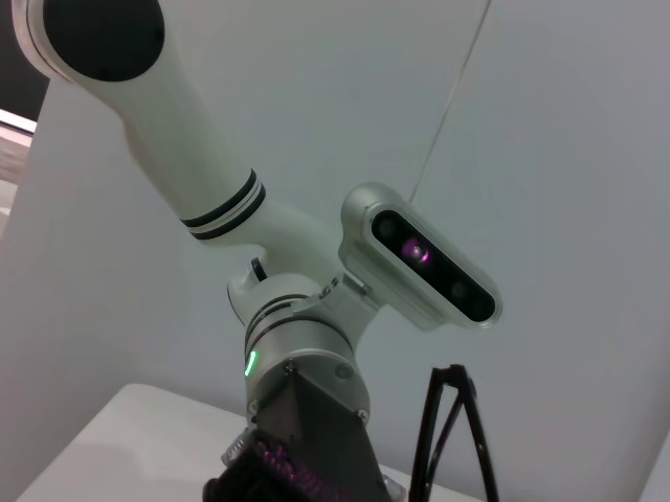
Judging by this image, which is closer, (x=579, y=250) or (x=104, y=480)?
(x=104, y=480)

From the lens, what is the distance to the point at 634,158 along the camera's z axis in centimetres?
69.1

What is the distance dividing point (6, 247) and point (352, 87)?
0.379 meters

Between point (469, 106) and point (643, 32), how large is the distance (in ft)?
0.623

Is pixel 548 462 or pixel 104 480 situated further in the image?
pixel 548 462

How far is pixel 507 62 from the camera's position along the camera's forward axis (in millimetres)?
653

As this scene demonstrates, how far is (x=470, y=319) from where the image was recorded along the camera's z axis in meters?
0.294

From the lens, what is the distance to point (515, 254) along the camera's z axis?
27.48 inches

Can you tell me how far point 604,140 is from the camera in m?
0.682

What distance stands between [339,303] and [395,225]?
0.055 meters

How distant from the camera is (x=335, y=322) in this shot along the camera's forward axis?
31.6 cm

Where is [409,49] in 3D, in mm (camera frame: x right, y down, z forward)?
(69, -205, 643)

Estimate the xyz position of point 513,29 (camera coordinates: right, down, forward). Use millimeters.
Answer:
(173, -225, 644)

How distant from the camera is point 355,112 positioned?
0.652 m

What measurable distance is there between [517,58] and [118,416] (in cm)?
52.7

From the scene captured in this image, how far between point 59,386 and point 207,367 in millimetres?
153

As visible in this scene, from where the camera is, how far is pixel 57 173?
623mm

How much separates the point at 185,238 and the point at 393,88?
26.3cm

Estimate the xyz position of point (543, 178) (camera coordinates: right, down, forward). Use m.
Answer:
(0.218, -0.080, 0.688)

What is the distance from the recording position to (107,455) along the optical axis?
0.528m
